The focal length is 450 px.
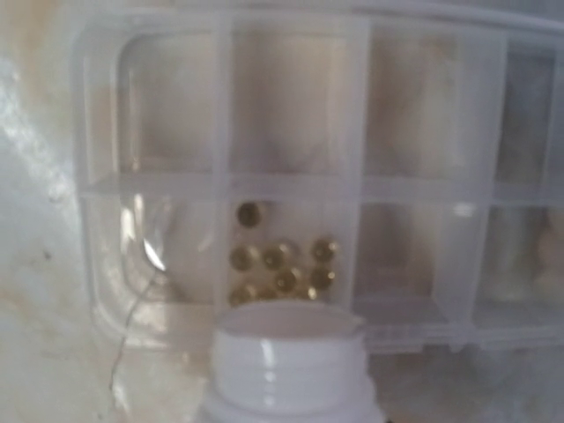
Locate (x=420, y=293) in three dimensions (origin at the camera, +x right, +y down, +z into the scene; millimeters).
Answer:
(35, 20, 106)

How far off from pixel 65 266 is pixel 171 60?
0.179 feet

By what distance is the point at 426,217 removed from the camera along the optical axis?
10.1 cm

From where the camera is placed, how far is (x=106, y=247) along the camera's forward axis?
10.1 centimetres

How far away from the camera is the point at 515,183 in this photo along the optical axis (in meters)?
0.10

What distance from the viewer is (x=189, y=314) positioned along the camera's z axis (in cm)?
10.5

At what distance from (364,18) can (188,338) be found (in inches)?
3.33

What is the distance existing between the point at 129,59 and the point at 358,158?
5.4 cm

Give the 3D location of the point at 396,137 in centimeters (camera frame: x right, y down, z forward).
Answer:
(2.6, -1.6, 9.7)

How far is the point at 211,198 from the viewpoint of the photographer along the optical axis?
93 millimetres

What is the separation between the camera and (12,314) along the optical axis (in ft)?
0.34

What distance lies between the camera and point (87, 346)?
0.11 meters

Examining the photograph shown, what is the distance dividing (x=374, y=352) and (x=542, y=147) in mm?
65

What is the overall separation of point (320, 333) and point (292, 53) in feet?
0.19

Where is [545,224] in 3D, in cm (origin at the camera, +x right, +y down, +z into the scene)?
(6.7, 0.3, 10.3)

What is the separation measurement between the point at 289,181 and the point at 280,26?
33 mm

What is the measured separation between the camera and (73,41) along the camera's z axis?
0.09 meters

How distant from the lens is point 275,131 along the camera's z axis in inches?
3.77
